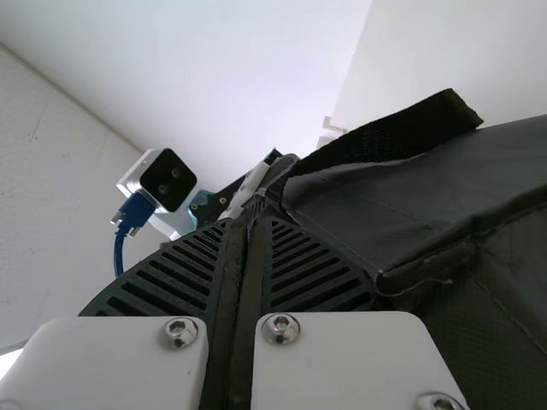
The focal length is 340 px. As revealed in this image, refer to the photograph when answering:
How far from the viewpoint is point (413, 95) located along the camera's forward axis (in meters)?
0.646

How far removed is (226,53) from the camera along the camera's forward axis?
116.6cm

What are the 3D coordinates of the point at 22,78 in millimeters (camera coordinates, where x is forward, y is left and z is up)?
(1722, 1304, 655)

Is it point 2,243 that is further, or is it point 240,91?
point 2,243

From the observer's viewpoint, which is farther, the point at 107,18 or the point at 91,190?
the point at 91,190

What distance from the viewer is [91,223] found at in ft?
7.697

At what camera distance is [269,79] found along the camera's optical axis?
121.0 centimetres

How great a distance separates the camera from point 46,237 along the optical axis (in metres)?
2.034

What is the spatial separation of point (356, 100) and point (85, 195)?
2.106 m

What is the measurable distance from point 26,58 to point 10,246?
39.65 inches

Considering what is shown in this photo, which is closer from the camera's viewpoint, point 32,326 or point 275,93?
point 275,93

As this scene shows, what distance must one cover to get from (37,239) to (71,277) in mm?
416

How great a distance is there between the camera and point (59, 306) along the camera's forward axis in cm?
222.0

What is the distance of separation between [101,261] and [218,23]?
210.2 centimetres

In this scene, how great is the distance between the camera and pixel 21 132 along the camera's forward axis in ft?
5.830

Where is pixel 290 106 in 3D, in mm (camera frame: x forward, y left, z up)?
(1305, -63, 381)

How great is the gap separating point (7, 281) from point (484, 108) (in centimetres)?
233.5

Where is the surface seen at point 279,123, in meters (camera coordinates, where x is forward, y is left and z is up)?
(1.443, -0.025, 0.348)

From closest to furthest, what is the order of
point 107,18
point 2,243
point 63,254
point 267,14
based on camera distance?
point 267,14, point 107,18, point 2,243, point 63,254

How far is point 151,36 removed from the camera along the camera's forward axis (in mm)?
1243

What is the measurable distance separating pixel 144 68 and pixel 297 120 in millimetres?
707

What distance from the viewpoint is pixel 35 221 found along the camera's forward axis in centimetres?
194.9

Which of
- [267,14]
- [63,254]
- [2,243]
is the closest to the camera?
[267,14]
